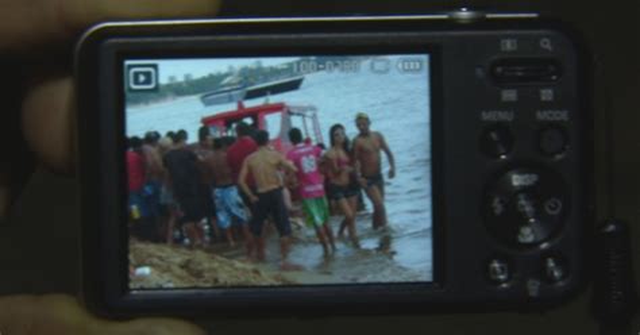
Give me the depth of the digital camera.
Answer:
30.1 cm
Need depth of pixel x=367, y=116 from the camera.
Answer:
30.0 cm
Please report the distance between the lens and pixel x=224, y=220.
Answer:
30.1 cm
Could you work out the distance between pixel x=224, y=220 and the digital camera at x=335, y=166?
Answer:
2.3 cm
Measure the straight-line distance from pixel x=87, y=250 to pixel x=431, y=239.
Answer:
6.3 cm
